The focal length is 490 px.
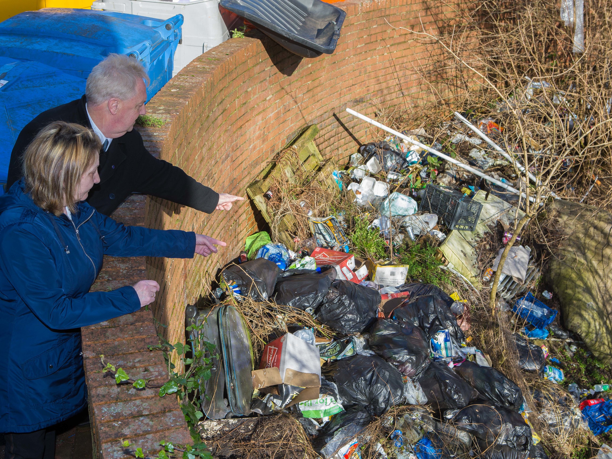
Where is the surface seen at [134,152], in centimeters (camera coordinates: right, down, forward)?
(-88, -40, 249)

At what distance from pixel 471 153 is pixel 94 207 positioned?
5495 millimetres

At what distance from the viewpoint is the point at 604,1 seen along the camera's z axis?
7.04 meters

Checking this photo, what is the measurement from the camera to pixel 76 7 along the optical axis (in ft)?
20.5

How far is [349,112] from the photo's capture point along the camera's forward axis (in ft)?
19.9

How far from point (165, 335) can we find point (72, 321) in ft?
3.22

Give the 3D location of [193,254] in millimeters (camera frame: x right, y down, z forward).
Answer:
(-558, 126, 2406)

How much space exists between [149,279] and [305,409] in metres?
1.65

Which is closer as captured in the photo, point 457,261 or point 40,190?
point 40,190

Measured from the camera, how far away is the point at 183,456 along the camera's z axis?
155cm

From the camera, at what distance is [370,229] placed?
5.38 meters

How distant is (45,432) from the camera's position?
6.92 feet

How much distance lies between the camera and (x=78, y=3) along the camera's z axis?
639 cm

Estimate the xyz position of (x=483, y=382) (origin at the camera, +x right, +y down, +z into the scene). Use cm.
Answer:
(137, 118, 381)

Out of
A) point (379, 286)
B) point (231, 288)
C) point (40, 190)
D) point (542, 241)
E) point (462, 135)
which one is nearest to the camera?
point (40, 190)

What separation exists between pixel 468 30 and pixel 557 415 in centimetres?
539

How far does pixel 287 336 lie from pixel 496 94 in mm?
5652

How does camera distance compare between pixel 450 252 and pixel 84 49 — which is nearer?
pixel 84 49

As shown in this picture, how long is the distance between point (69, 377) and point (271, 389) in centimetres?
151

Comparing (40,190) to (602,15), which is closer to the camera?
(40,190)

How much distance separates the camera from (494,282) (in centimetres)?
459

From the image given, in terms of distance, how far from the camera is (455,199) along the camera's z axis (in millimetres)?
5510

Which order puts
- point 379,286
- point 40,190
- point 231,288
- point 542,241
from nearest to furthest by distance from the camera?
1. point 40,190
2. point 231,288
3. point 379,286
4. point 542,241
